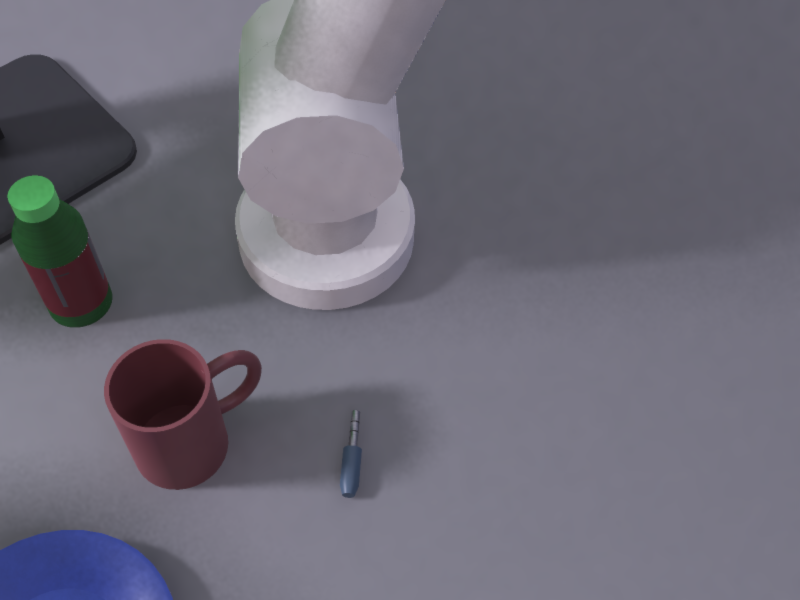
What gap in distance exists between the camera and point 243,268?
2.552 ft

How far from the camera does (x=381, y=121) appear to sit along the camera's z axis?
2.028 ft

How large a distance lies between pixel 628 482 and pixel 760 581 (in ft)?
0.344

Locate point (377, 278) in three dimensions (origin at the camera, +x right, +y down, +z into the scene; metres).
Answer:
(-0.017, -0.016, 0.742)

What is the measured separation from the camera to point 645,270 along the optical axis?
78.6 cm

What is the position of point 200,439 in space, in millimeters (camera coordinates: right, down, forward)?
(-129, 90, 633)

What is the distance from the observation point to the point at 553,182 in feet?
2.736

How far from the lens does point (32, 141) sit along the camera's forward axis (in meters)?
0.833

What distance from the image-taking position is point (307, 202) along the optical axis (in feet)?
2.174

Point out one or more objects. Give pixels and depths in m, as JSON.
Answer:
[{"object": "bottle", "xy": [58, 253], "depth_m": 0.670}]

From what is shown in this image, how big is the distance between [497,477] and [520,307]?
5.67 inches

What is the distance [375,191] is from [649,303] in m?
0.250

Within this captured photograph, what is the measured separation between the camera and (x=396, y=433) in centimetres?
70.2

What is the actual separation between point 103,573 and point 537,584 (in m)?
0.282

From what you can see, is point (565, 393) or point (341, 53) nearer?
point (341, 53)

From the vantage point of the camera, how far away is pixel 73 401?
0.710 meters

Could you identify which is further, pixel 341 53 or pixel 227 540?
pixel 227 540

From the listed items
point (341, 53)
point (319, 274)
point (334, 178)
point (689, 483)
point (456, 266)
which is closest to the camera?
point (341, 53)
